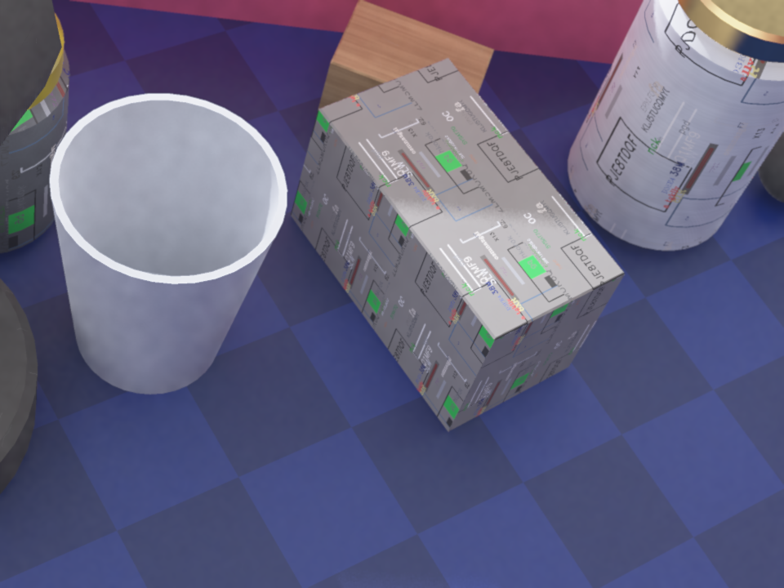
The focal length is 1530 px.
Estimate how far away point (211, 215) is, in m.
0.61
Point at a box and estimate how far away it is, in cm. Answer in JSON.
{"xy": [450, 241], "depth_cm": 60.0}
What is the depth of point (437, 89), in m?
0.64
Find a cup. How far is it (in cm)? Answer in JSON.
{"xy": [166, 220], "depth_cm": 62.5}
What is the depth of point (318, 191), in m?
0.65
